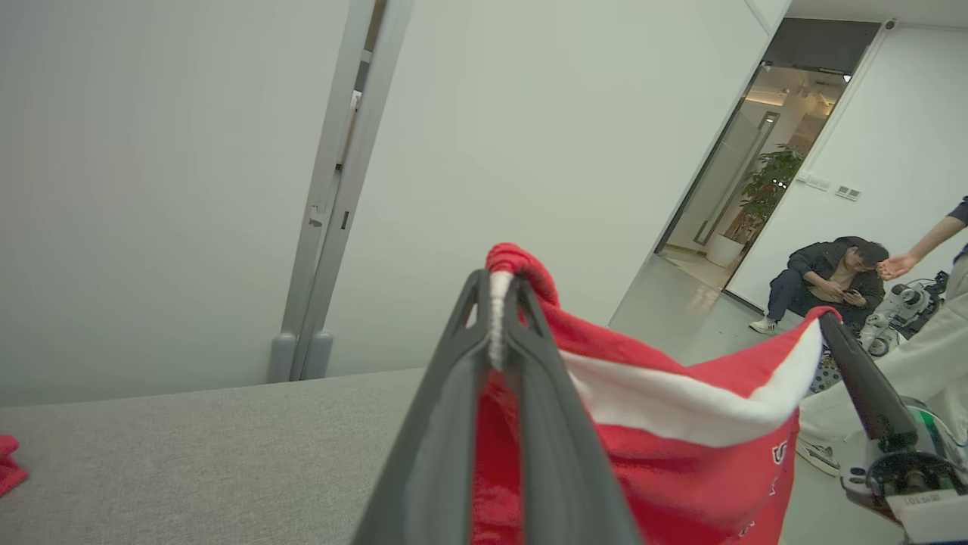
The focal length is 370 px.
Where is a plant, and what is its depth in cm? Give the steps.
Pixel: (767, 180)
Opposite edges: (747, 184), (777, 203)
Span in the image = √((777 − 747)² + (203 − 184)²) = 36 px
True span ≈ 34.7 cm
Depth = focal length × true span ÷ span in the image = 370 × 34.7 ÷ 36 = 356.6 cm
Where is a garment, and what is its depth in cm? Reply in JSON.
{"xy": [791, 297], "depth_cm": 282.9}
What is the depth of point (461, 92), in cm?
64.9
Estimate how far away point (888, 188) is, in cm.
292.3
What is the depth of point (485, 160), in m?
0.737
